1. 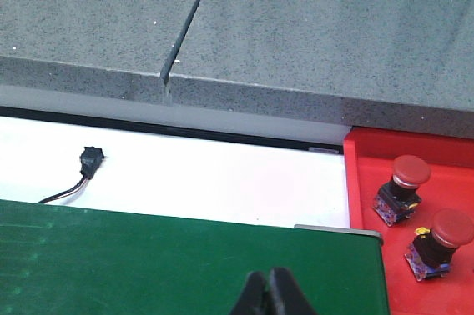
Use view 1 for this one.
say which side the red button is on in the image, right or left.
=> Right.
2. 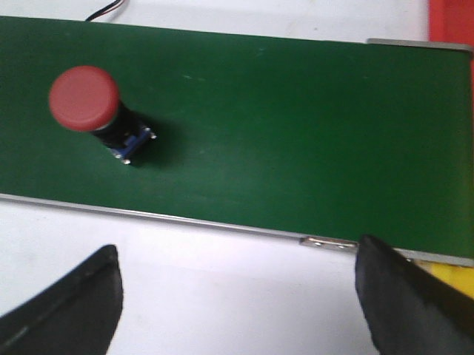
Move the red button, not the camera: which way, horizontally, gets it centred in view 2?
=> Right.
